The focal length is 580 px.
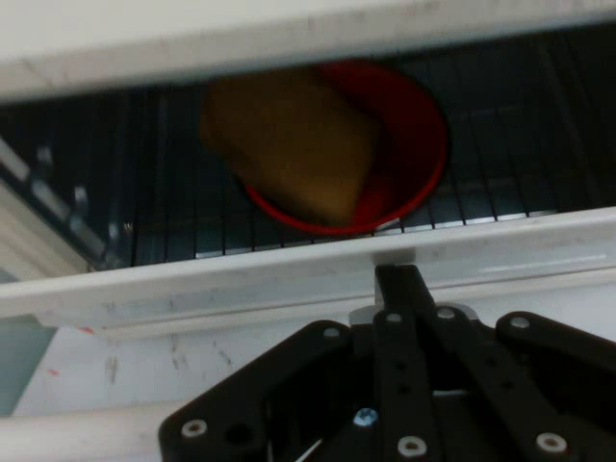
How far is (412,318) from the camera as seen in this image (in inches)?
5.66

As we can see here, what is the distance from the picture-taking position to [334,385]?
139 mm

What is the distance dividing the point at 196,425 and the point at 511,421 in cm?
5.6

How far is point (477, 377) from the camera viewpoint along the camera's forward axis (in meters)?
0.114

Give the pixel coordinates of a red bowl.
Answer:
(414, 143)

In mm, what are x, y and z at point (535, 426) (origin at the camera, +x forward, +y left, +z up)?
(98, -38, -33)

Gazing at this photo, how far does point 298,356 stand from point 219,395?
21 mm

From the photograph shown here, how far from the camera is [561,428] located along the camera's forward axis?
97mm

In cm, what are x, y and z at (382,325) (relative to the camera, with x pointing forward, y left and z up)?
(14.0, -1.8, -2.3)

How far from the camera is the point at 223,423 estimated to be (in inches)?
4.25

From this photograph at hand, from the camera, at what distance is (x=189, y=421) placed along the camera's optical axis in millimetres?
110

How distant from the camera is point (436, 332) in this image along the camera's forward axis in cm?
13.7

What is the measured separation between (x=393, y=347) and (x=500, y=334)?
0.030 metres

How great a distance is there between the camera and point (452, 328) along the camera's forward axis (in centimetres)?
13.8
